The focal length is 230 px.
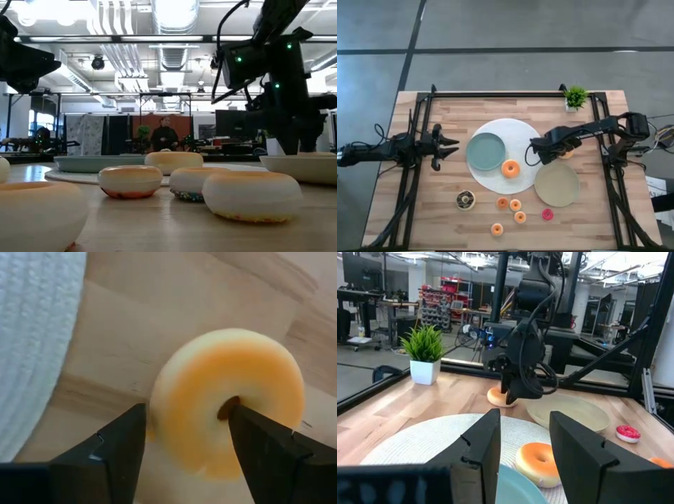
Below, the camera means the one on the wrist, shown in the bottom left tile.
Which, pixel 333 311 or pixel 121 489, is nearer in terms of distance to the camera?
pixel 121 489

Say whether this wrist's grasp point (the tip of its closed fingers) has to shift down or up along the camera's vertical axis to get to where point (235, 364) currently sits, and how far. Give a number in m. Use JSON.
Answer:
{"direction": "up", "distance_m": 0.024}

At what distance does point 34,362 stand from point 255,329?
11.3 centimetres

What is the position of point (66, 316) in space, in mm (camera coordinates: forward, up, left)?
(101, 27, 45)

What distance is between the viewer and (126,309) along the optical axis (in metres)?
0.11

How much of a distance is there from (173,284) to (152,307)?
15 millimetres

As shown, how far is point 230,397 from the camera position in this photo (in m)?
0.11

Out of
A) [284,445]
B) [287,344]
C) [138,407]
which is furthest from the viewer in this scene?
[287,344]

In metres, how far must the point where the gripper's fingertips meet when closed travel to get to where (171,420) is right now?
0.01

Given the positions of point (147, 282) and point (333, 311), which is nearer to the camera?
point (147, 282)

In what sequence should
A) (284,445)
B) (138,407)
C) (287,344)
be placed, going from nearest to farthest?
(284,445) < (138,407) < (287,344)

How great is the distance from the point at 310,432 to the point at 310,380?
3.9 cm

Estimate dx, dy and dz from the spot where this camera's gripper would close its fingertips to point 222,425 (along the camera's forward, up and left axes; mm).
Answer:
(4, -5, -15)

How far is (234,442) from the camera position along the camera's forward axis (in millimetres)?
101

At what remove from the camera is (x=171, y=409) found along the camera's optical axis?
0.11 meters

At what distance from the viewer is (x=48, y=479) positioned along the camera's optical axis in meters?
0.03

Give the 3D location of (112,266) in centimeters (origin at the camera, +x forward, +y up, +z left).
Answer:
(10.0, 4.9, 2.5)

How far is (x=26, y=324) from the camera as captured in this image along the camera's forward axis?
0.10 m

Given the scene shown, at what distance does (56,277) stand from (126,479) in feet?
0.28

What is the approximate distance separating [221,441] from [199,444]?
12 millimetres

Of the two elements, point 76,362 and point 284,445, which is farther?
point 76,362

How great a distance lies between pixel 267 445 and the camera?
74 mm

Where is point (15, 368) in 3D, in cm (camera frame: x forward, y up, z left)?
(10.1, 0.4, 6.7)

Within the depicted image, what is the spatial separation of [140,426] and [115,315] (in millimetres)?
52

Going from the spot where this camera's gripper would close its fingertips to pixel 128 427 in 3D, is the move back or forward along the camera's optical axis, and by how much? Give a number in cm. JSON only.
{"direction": "back", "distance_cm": 3.1}

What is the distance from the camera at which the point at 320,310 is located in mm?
133

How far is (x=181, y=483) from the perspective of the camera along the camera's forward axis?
0.458ft
